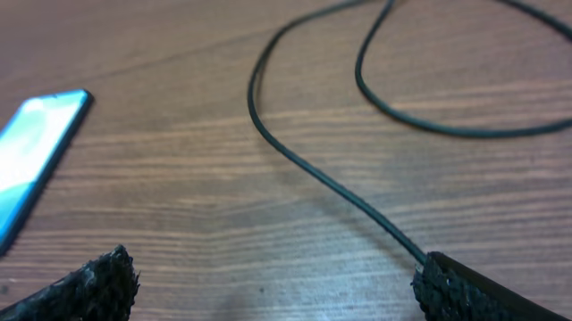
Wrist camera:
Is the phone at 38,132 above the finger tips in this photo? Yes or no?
Yes.
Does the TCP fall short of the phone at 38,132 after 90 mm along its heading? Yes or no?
Yes
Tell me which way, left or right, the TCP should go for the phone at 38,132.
Going by the photo, left.
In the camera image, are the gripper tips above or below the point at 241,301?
In the camera image, the gripper tips are above the point at 241,301.
